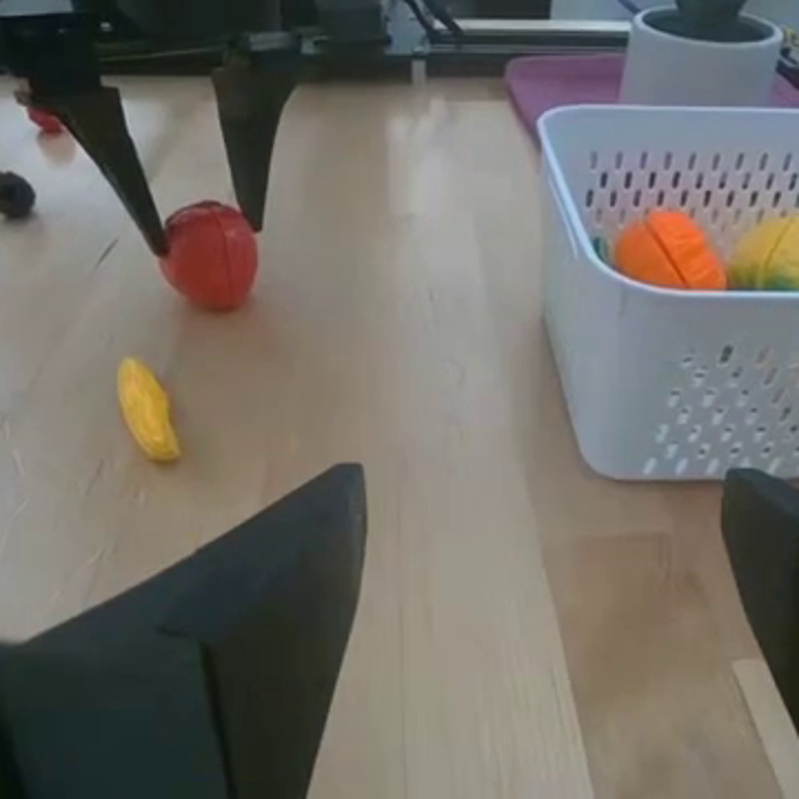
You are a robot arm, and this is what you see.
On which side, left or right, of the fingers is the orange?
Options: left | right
right
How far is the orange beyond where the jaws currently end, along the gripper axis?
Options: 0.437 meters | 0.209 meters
0.209 meters
